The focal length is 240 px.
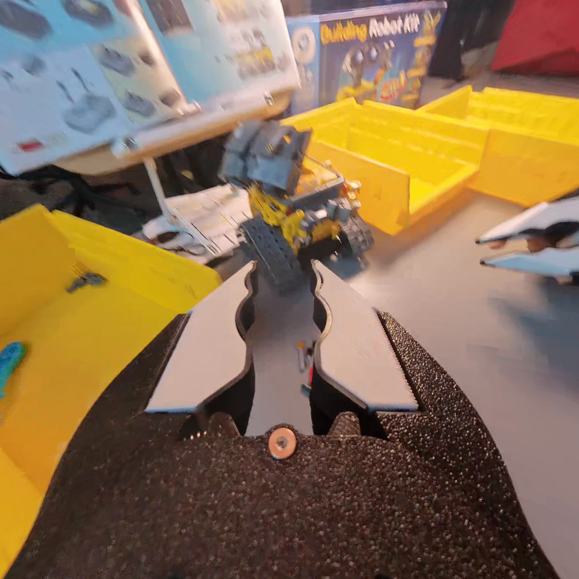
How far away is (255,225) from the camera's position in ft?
0.966

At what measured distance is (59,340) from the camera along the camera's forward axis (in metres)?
0.291

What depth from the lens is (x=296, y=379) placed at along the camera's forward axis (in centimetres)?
25.0

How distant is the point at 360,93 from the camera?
51.9cm

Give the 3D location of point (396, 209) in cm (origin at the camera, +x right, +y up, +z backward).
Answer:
(15.3, 11.5, -34.7)

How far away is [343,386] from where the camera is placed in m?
0.068

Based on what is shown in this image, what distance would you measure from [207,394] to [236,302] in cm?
4.2

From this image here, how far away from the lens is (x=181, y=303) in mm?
284

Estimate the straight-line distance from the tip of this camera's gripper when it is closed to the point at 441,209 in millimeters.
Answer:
397

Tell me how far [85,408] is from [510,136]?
25.75 inches

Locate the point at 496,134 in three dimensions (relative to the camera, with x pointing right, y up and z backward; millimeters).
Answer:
(322, 241, -378)

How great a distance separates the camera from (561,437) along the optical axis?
20.6cm

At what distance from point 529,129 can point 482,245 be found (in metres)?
0.347

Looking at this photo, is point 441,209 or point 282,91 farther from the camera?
point 441,209

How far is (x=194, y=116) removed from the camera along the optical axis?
0.917ft

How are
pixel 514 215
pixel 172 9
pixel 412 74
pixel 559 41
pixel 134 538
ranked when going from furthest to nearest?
pixel 559 41
pixel 412 74
pixel 514 215
pixel 172 9
pixel 134 538

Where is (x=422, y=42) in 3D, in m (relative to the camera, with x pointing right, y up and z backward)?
(0.268, 0.495, -0.488)

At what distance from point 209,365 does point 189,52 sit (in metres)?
0.357

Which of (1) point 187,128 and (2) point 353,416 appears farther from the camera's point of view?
(1) point 187,128

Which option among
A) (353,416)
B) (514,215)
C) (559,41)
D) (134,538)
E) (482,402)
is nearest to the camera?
(134,538)

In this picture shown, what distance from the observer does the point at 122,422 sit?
2.33 inches

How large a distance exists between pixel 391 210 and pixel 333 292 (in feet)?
0.996

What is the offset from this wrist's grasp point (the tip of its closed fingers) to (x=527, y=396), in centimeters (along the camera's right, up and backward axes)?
(22.3, -11.4, -7.5)

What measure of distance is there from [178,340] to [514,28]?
1150mm

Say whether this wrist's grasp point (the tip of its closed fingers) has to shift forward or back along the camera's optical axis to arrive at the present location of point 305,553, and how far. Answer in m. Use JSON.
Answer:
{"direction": "back", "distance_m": 0.114}

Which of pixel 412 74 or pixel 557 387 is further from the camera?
pixel 412 74

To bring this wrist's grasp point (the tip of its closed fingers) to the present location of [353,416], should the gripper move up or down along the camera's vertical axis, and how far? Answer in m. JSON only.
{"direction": "down", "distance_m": 0.046}
